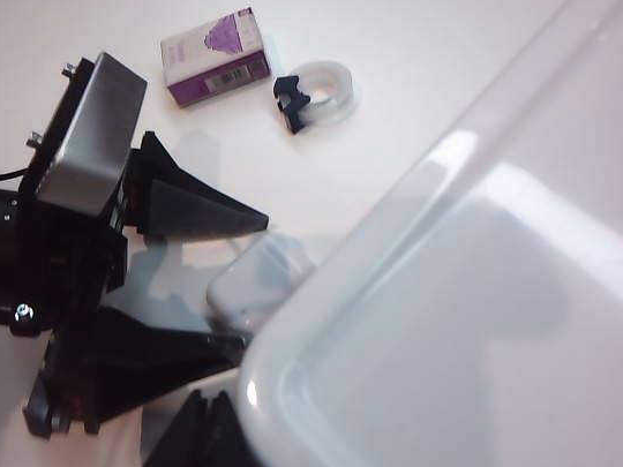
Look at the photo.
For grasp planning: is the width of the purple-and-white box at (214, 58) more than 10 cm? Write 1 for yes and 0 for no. 0
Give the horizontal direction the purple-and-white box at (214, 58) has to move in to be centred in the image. right
